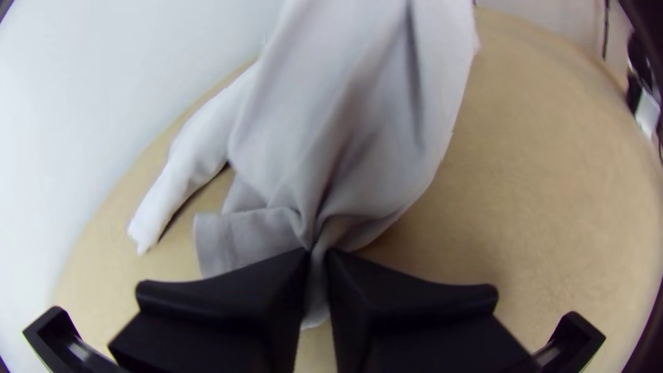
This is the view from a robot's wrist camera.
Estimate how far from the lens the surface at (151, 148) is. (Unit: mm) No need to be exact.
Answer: Close to 292 millimeters.
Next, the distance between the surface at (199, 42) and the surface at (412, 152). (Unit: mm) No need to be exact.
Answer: Around 412 millimeters.
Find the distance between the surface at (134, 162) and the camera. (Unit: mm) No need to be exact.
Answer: Around 290 millimeters.
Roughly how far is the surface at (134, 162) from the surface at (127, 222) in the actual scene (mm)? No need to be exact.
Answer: About 138 millimeters, straight-line.
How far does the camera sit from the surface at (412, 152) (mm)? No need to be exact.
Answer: Close to 120 millimeters.
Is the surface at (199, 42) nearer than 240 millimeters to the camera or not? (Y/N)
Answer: N.
